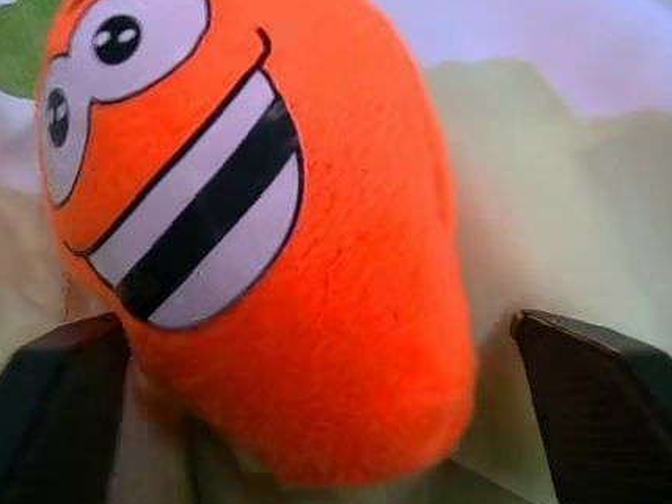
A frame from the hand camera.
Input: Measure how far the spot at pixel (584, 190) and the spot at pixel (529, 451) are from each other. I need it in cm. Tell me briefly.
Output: Between the spot at pixel (584, 190) and the spot at pixel (529, 451), the distance is 4 cm.
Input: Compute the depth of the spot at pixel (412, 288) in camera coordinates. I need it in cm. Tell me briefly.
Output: The distance from the camera to the spot at pixel (412, 288) is 8 cm.
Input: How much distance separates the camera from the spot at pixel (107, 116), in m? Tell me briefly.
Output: Seen from the camera, the spot at pixel (107, 116) lies at a depth of 0.08 m.
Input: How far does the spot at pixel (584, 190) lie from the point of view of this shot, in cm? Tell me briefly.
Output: The range from the camera to the spot at pixel (584, 190) is 11 cm.
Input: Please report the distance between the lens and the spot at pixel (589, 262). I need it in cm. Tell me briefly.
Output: The z-distance from the camera to the spot at pixel (589, 262) is 10 cm.
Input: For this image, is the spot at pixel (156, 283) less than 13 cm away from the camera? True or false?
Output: true
